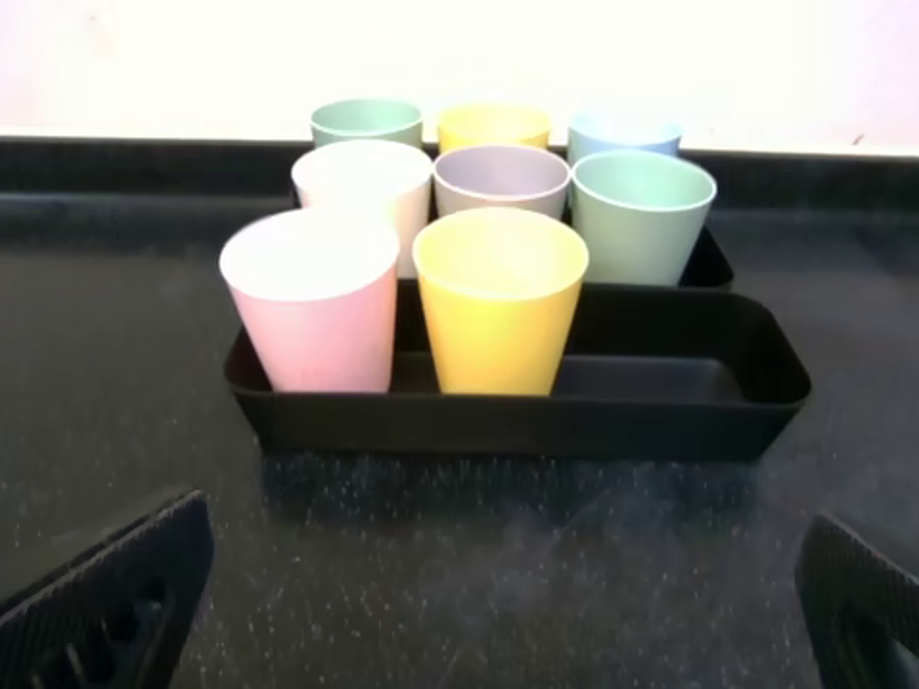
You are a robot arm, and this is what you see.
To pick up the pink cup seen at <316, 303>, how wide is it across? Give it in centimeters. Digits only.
6.5
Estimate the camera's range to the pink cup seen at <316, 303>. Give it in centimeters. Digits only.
23.9
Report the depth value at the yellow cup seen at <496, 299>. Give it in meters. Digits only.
0.238
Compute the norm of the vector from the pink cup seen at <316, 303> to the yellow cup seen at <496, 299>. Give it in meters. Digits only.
0.069
